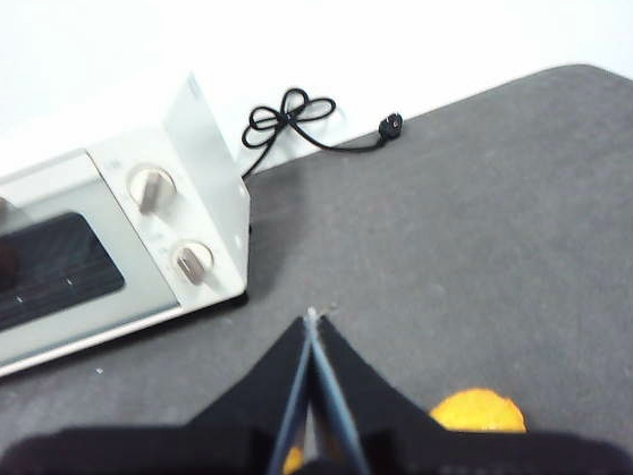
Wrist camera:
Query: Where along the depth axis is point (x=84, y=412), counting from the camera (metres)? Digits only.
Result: 0.45
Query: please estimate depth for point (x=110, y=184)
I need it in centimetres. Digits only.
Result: 41
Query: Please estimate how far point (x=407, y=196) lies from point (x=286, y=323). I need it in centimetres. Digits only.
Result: 22
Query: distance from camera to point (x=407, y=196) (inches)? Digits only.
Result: 23
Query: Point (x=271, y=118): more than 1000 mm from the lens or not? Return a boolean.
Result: False
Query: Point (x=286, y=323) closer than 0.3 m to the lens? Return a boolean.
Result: False
